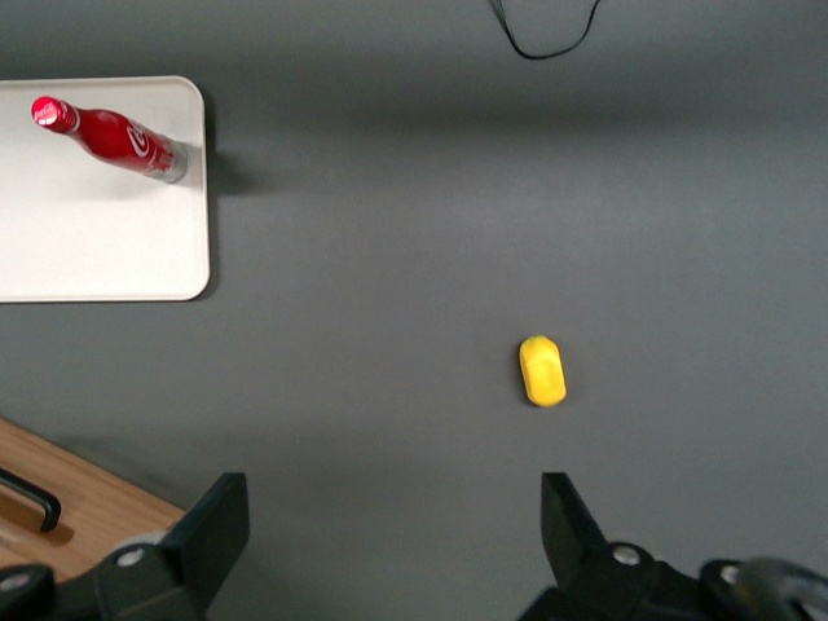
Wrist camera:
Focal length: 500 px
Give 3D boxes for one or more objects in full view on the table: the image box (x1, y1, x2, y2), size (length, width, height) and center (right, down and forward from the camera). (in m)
1. yellow computer mouse: [519, 335, 567, 406], [0.079, 0.044, 0.049], [0.146, 0.069, 0.579] m

